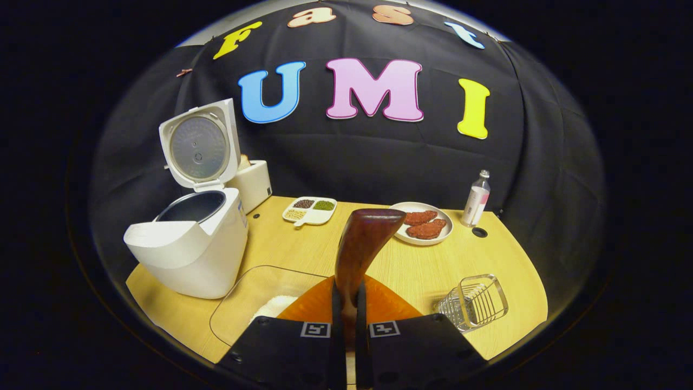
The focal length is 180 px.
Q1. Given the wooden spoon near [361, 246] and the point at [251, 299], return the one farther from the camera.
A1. point at [251, 299]

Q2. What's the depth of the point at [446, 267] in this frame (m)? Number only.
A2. 0.305

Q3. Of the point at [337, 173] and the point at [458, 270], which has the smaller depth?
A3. point at [458, 270]

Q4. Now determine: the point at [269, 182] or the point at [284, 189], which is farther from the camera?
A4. point at [284, 189]

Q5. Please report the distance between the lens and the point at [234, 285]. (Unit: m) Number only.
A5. 0.250

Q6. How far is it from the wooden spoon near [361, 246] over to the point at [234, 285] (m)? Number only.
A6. 0.329

